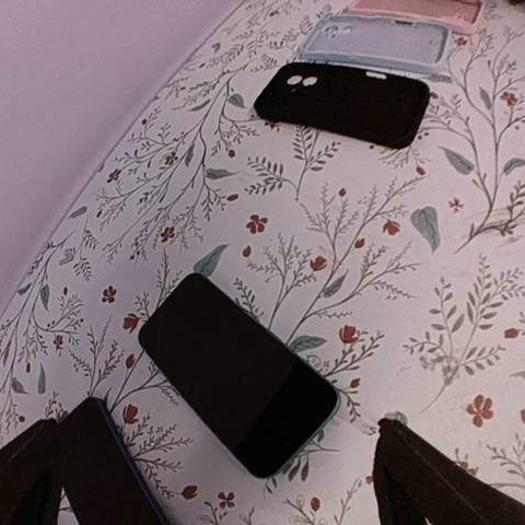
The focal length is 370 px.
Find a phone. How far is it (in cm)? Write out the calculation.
Location: (249, 388)
Endpoints: (195, 413), (271, 333)
Span in pixels = √((271 - 195)² + (413 - 333)²) = 110 px
True span ≈ 7.2 cm
Distance = focal length × true span / span in pixels = 370 × 7.2 / 110 = 24.2 cm
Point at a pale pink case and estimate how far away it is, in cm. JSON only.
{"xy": [462, 15], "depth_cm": 27.9}
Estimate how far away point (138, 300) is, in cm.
30.0
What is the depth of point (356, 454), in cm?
18.0
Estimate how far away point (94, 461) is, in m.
0.241
